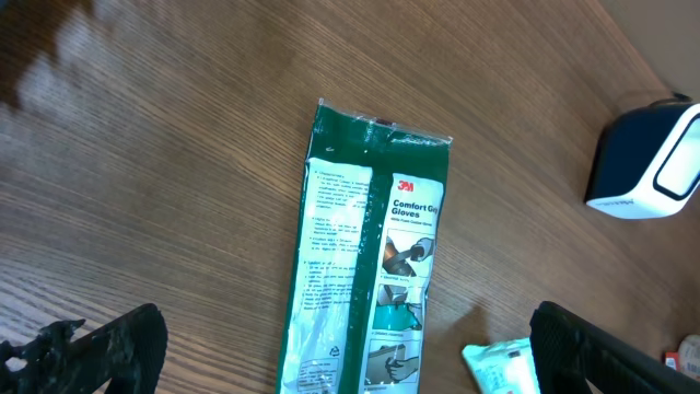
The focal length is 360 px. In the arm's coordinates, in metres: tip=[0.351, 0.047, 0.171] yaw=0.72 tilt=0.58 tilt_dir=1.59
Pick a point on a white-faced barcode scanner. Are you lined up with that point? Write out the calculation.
White-faced barcode scanner: at (645, 174)
Going straight down, the gripper lands at: (251, 237)
Offset right in the image ≈ 0.378 m
Offset up in the image ≈ 0.054 m
Image right, in the arm's axes = (cos(yaw), sin(yaw)) = (cos(0.72), sin(0.72)) = (0.752, 0.659)
Image up, in the arm's axes = (-sin(yaw), cos(yaw)) = (-0.659, 0.752)
Move = offset right × image right + offset up × image up = 0.378 × (0.752, 0.659) + 0.054 × (-0.659, 0.752) = (0.249, 0.290) m
Target = tip + move = (0.351, 0.047) + (0.249, 0.290) = (0.600, 0.337) m
Distance to move = √(0.249² + 0.290²) = 0.382 m
Lined up (within 0.02 m)? 0.382 ≥ 0.02, so no
